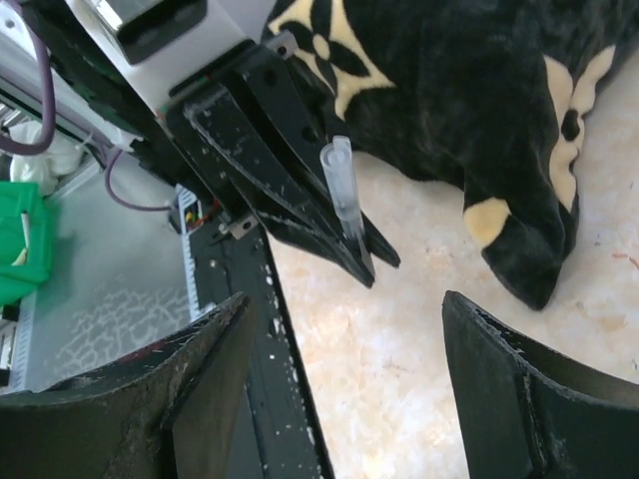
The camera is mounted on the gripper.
What's the depth to the spot at (575, 269) in centimetres? Reply in plain English. The image puts the spot at (575, 269) at a depth of 35 cm.
Depth estimate for the spot at (551, 199), please. Report lengths in centimetres. Reply in plain English. The estimated depth of the spot at (551, 199) from the camera is 33 cm.
What's the depth of the spot at (524, 130) in this frame in centimetres? Reply in plain English. The camera is separated from the spot at (524, 130) by 31 cm.
Farther one, the spot at (403, 302) or the spot at (546, 432)? Reply in plain English. Comparing how far the spot at (403, 302) and the spot at (546, 432) are from the camera, the farther is the spot at (403, 302).
Say the depth of the spot at (596, 99). Report lengths in centimetres. Reply in plain English. The distance between the lens and the spot at (596, 99) is 40 cm.
